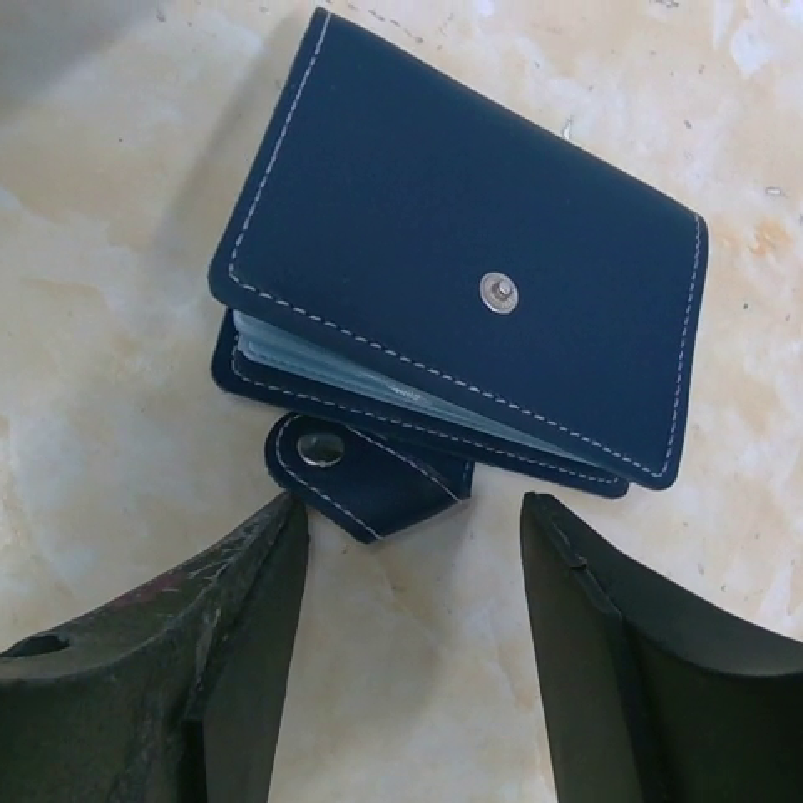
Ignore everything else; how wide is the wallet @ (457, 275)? About 100mm
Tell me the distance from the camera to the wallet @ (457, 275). About 137mm
